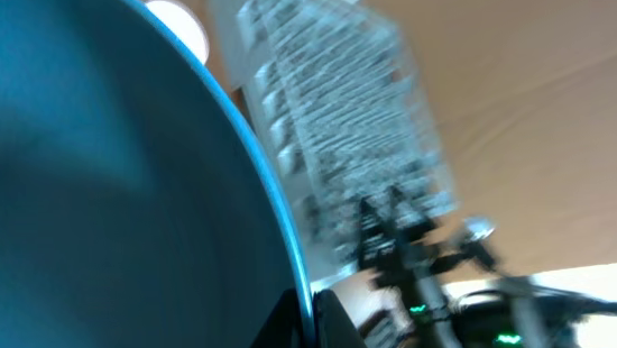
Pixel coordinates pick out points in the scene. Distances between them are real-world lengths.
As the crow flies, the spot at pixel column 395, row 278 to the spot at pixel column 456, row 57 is 63.1 cm.
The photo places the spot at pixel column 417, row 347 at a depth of 40.9 cm.
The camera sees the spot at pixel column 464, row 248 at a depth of 37.1 cm.
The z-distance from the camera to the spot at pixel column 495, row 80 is 79.7 cm.
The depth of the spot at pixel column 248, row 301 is 10.7 cm.
